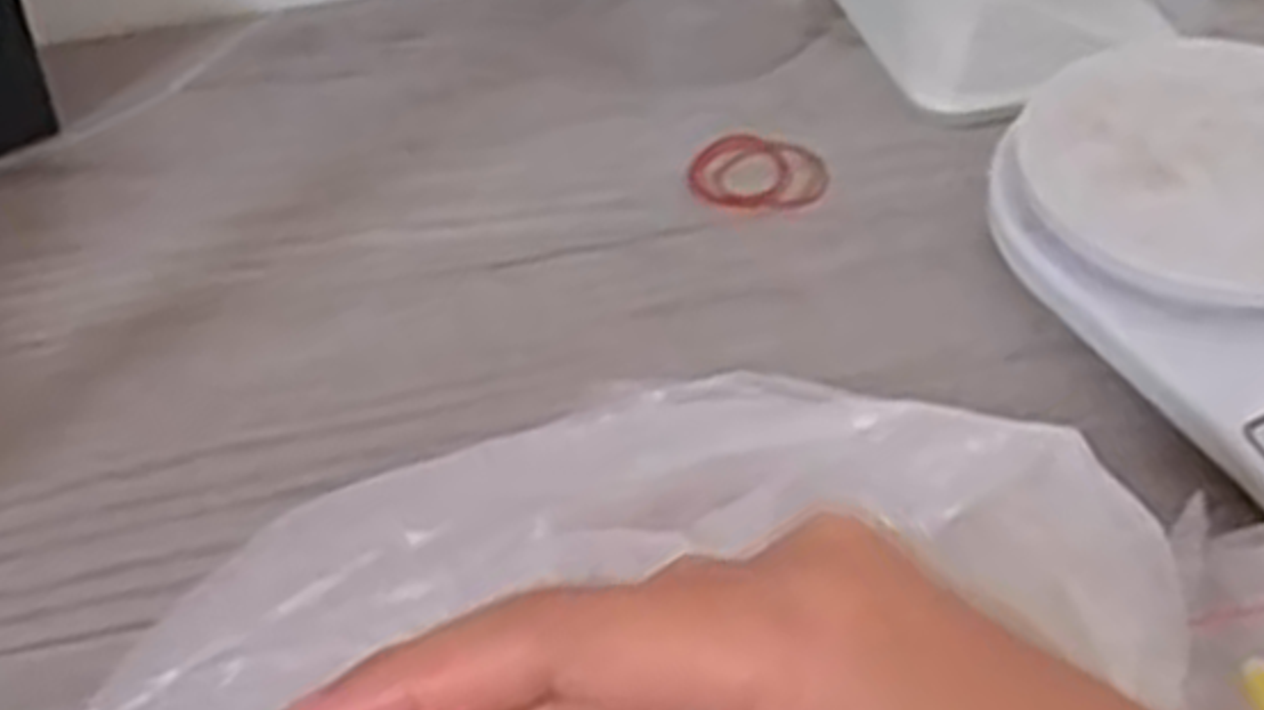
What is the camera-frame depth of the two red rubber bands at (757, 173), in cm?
61.0
